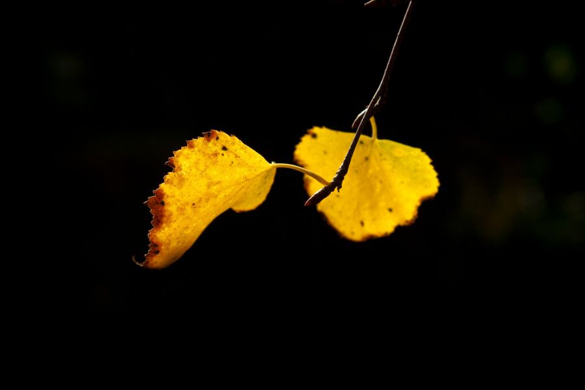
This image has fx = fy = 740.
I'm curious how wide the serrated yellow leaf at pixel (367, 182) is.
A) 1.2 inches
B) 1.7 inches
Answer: B
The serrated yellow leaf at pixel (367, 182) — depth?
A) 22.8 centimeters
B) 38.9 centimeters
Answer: A
